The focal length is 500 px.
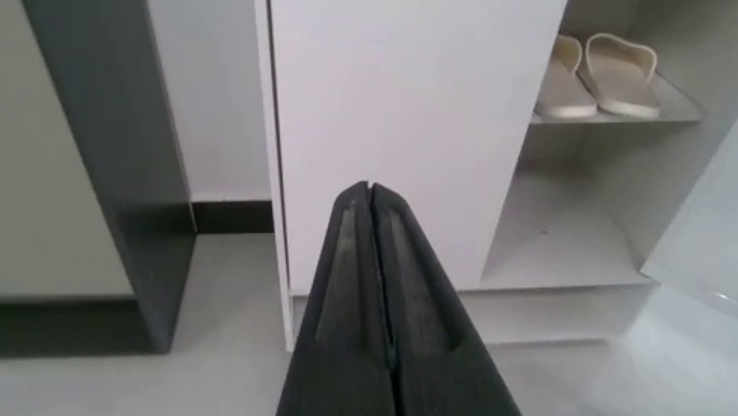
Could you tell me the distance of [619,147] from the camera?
0.734 metres

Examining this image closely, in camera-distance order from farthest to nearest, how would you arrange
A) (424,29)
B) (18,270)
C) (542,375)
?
(542,375)
(18,270)
(424,29)

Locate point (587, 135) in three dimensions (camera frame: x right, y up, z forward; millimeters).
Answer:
(348, 116, 816)

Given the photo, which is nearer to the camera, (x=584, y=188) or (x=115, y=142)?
(x=115, y=142)

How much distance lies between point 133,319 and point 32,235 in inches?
7.89

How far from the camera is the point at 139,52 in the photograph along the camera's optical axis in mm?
597

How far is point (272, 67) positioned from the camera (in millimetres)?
423

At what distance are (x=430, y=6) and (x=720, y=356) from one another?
69.7cm

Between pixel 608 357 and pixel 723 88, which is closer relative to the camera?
pixel 723 88

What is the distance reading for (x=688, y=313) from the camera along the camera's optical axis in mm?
800

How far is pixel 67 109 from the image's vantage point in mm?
422

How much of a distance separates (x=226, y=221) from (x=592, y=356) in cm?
62.7

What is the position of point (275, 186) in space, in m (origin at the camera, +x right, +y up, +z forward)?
(-0.097, 0.022, 0.502)

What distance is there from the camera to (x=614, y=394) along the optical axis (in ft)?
2.281

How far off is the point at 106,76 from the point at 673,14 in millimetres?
666

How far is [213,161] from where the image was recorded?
2.577 ft

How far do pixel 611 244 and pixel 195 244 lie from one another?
65.7cm

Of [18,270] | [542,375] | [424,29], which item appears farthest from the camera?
[542,375]

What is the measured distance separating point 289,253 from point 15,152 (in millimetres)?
295

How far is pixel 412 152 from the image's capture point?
0.492 m

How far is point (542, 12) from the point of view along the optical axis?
0.417m

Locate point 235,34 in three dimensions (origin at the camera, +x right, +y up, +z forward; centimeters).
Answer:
(-18.4, 23.7, 66.2)

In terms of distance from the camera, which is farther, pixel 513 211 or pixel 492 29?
pixel 513 211
